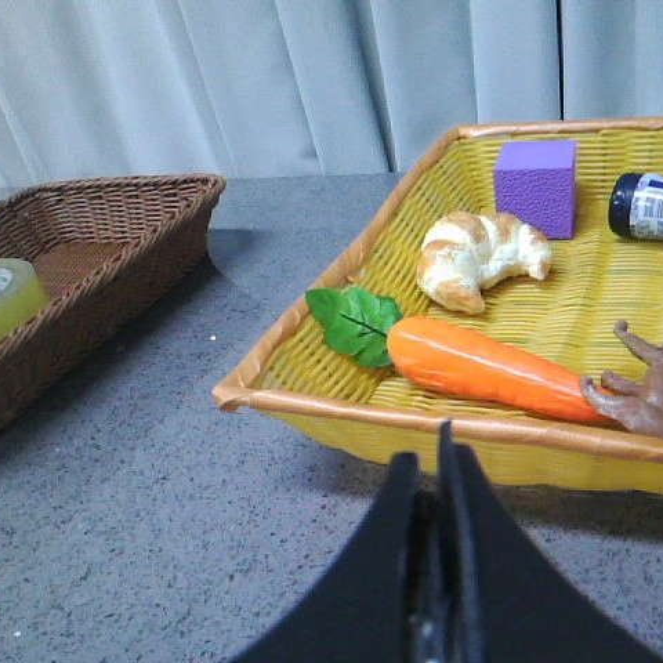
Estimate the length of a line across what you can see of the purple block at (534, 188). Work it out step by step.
Actual span ≈ 6.0 cm
Edge pixels: (494, 187), (574, 189)
Span in the image = sqrt((574 - 494)^2 + (189 - 187)^2) = 80 px
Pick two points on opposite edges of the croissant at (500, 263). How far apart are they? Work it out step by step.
Actual span ≈ 9.2 cm
Edge pixels: (420, 260), (550, 265)
Span in the image = sqrt((550 - 420)^2 + (265 - 260)^2) = 130 px
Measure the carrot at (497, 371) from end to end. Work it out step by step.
Actual span ≈ 11.5 cm
Edge pixels: (386, 340), (583, 396)
Span in the image = sqrt((583 - 386)^2 + (396 - 340)^2) = 205 px
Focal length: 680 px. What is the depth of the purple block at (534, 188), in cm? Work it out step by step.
Distance = focal length * actual span / span in the image = 680 * 6.0 / 80 = 51.0 cm
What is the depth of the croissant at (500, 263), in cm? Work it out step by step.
Distance = focal length * actual span / span in the image = 680 * 9.2 / 130 = 48.1 cm
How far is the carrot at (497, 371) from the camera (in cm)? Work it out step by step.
Distance = focal length * actual span / span in the image = 680 * 11.5 / 205 = 38.1 cm
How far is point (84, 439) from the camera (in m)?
0.428
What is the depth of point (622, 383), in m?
0.360
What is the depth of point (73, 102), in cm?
84.1
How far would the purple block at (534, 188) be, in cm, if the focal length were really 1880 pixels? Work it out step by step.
Distance = focal length * actual span / span in the image = 1880 * 6.0 / 80 = 141.0 cm
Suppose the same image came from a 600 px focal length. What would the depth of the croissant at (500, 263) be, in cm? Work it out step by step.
Distance = focal length * actual span / span in the image = 600 * 9.2 / 130 = 42.5 cm
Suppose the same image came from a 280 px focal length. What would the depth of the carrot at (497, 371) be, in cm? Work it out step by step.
Distance = focal length * actual span / span in the image = 280 * 11.5 / 205 = 15.7 cm
